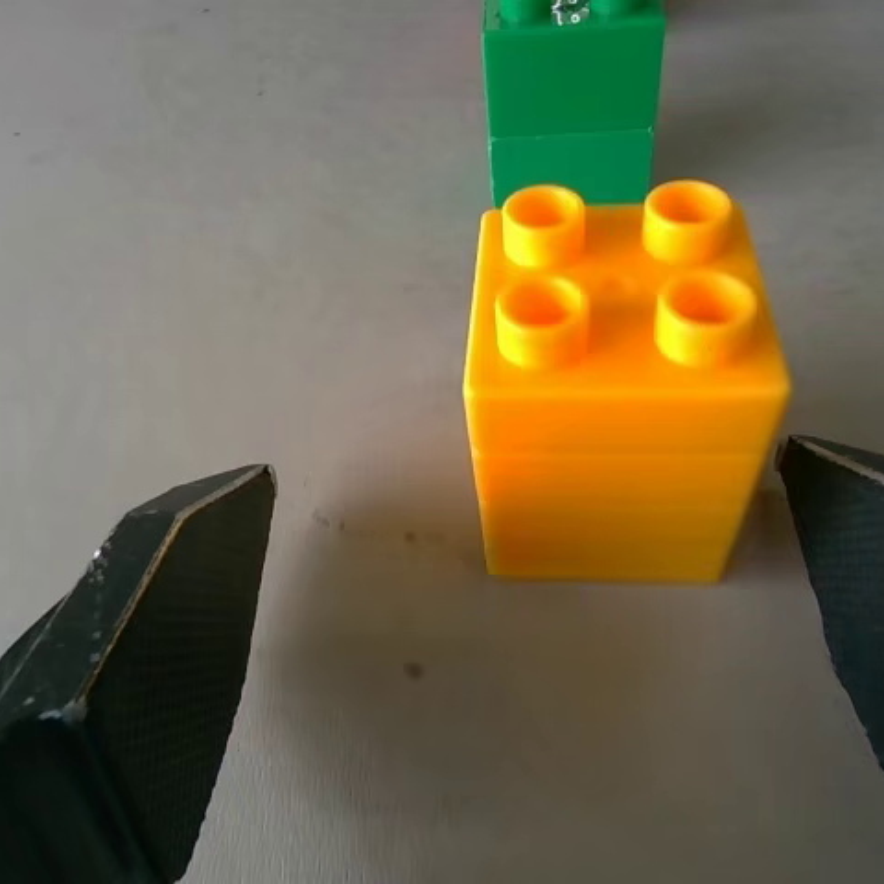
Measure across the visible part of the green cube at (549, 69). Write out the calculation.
Real span ≈ 3.0 cm
Edges: (485, 69), (660, 69)
Apparent span = 660 - 485 = 175 px
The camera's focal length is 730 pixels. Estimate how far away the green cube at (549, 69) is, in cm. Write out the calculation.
Depth = focal length · real span / apparent span = 730 · 3.0 / 175 = 12.5 cm
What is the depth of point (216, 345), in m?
0.134
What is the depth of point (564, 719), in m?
0.090
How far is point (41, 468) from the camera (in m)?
0.121
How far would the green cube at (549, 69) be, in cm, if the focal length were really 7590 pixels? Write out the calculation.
Depth = focal length · real span / apparent span = 7590 · 3.0 / 175 = 130.1 cm
